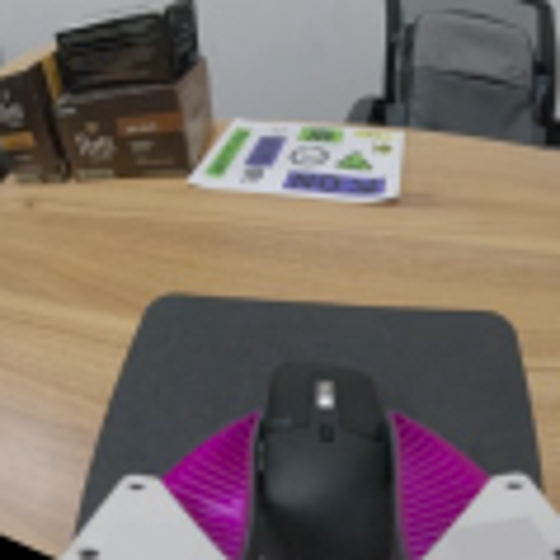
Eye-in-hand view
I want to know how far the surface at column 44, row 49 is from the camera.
34.6 centimetres from the camera.
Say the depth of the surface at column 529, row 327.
It's about 24.9 centimetres away.
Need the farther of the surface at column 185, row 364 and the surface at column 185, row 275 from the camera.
The surface at column 185, row 275 is the farther one.
